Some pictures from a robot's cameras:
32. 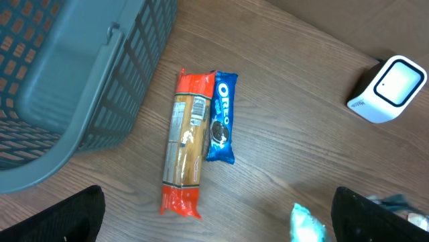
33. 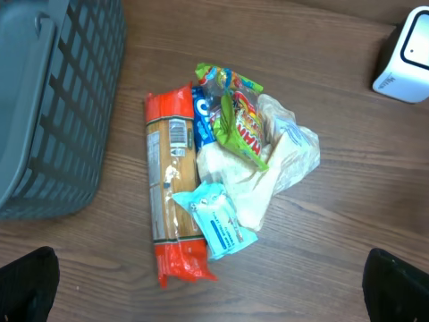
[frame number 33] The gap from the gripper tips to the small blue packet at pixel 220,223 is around 31 cm.
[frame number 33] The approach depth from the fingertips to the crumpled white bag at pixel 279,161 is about 31 cm.
